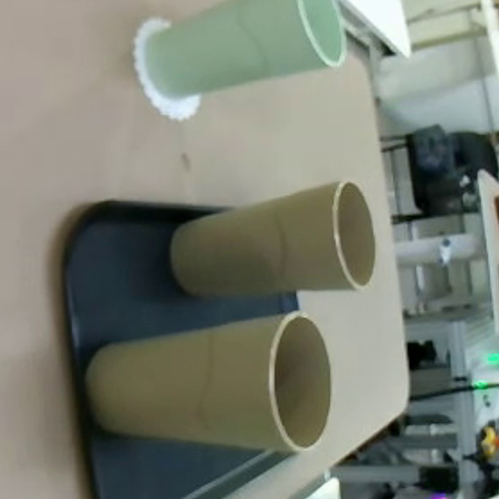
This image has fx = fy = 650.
With scissors working down from the picture's top, which of the tan cup at 246,385 or the green cup at 277,31 do they reach first? Answer: the green cup
The black tray at 155,485 gets reached by a sideways scan starting at the image centre if the scan goes which way, left or right? Answer: left
If a hand at the photo's centre retreats from the black tray at 155,485, does it go right or left? Answer: right
